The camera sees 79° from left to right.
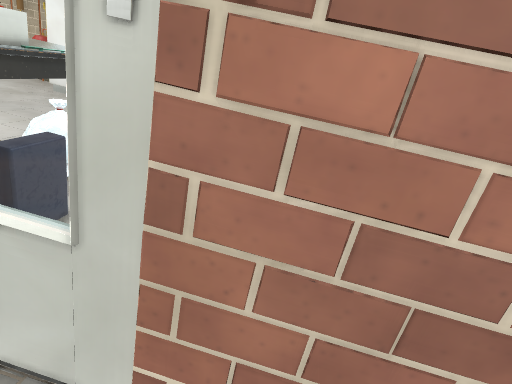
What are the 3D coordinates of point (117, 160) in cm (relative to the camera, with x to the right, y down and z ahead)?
(-24.7, -5.6, 55.5)

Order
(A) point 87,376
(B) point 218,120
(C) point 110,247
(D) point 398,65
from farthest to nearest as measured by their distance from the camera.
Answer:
(A) point 87,376 > (C) point 110,247 > (B) point 218,120 > (D) point 398,65

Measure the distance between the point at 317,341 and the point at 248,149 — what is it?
0.991 feet

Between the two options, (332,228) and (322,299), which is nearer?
(332,228)

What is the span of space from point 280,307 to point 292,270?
0.07 meters

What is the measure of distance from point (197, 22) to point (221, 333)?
0.44 m

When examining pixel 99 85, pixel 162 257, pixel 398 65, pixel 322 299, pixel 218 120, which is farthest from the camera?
pixel 99 85

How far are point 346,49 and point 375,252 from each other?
0.24 meters

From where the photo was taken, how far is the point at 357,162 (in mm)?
360

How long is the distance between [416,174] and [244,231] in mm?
221

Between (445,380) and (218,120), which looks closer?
(218,120)

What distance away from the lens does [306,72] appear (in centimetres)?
33.7

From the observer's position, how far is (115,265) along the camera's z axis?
640 mm

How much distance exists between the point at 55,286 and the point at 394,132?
2.454 ft

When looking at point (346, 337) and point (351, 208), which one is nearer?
point (351, 208)

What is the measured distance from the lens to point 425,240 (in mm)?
380

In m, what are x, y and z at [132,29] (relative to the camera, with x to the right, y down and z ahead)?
(-0.188, -0.247, 0.473)

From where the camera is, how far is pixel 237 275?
44.7 cm

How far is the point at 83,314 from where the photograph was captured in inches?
27.89

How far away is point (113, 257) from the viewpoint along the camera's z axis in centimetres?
63.4

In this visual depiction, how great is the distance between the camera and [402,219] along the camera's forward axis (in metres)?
0.37

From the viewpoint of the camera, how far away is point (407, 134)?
1.116 feet

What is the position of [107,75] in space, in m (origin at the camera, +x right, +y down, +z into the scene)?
(-0.241, -0.189, 0.505)
